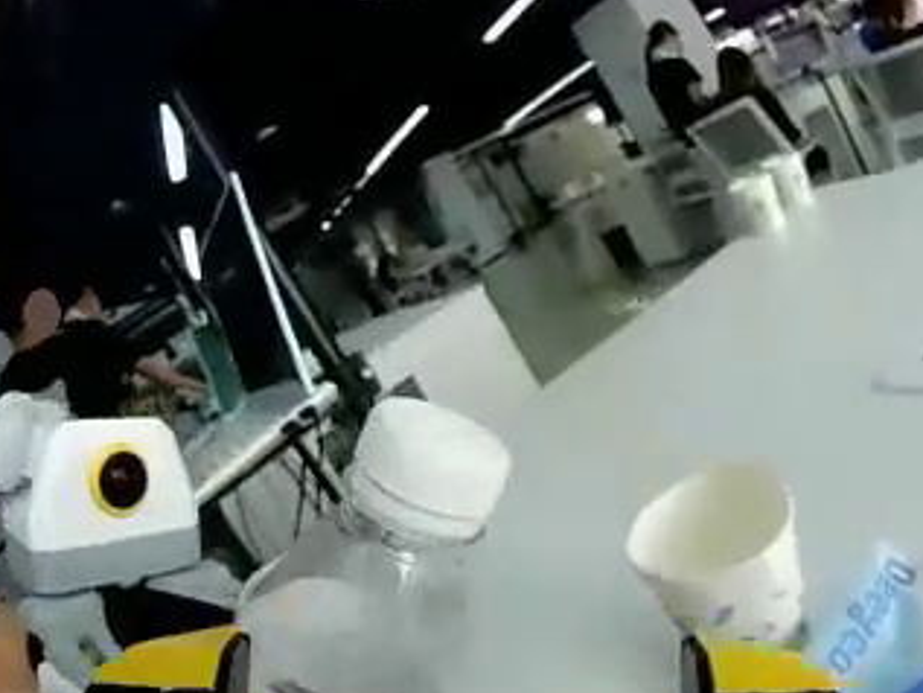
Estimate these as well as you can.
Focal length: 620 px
Q1. If the true camera distance of the bottle at (353, 621) were mistakenly recorded as the distance of the cup, would the recorded value for the cup be too high or too low?
A: too low
B: too high
A1. A

Q2. If the image were cropped to keep only x < width / 2, would the cup be cut out?
A: yes
B: no
A2. A

Q3. If a box is put right beside the cup on its right-hand side in the picture, is it horizontally closer to the bottle at (353, 621) than the cup is?
A: yes
B: no
A3. B

Q4. Suppose we store range-from-camera for the cup and the white cap at (432, 470). Which gets the maximum of the two ranges, the cup or the white cap at (432, 470)?
A: the white cap
B: the cup
A4. B

